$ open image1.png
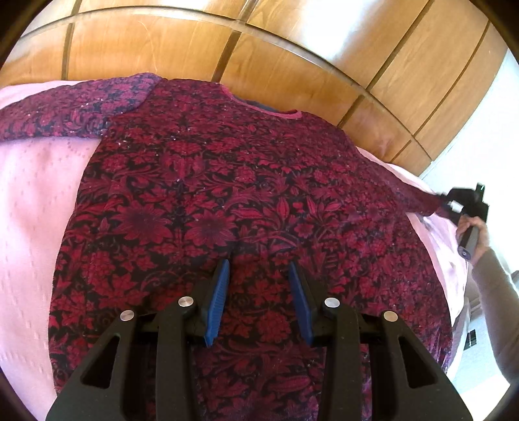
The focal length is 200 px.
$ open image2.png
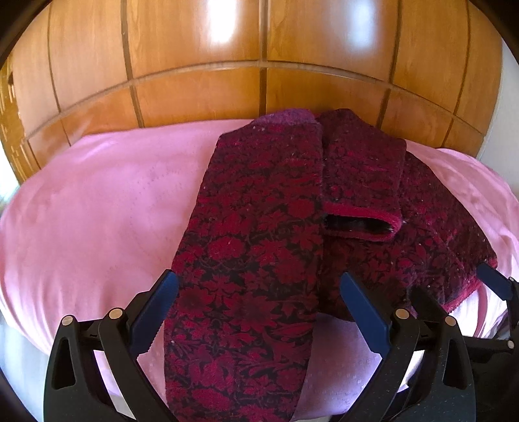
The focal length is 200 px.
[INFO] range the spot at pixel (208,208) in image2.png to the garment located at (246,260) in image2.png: 7.7 centimetres
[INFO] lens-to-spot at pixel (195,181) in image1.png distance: 14.4 centimetres
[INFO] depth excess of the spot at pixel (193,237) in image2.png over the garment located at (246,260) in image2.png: 3.0 centimetres
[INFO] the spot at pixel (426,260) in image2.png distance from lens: 13.1 centimetres
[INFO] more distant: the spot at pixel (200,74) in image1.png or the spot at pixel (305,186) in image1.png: the spot at pixel (200,74) in image1.png
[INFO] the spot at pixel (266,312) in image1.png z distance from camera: 10.5 centimetres
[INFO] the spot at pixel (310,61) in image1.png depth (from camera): 35.3 centimetres
